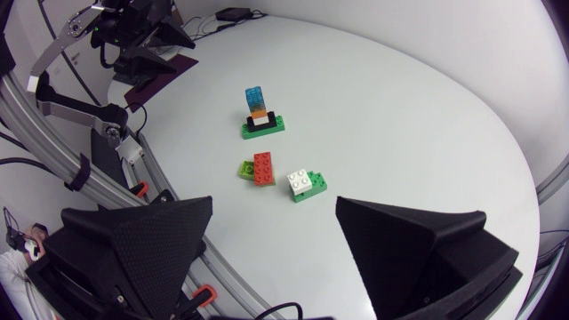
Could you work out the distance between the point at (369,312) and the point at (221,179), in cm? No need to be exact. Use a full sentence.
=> The 3D distance between the point at (369,312) and the point at (221,179) comes to 39 cm.
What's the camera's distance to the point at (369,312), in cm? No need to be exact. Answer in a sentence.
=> The camera's distance to the point at (369,312) comes out to 22 cm.
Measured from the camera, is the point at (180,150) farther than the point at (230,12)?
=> No
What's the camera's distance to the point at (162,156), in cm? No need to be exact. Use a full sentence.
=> The point at (162,156) has a depth from the camera of 48 cm.
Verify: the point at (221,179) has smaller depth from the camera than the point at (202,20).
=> Yes
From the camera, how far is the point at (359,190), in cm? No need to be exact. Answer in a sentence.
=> The camera's distance to the point at (359,190) comes out to 36 cm.
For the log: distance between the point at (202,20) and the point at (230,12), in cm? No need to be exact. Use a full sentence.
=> A straight line from the point at (202,20) to the point at (230,12) would be 38 cm long.
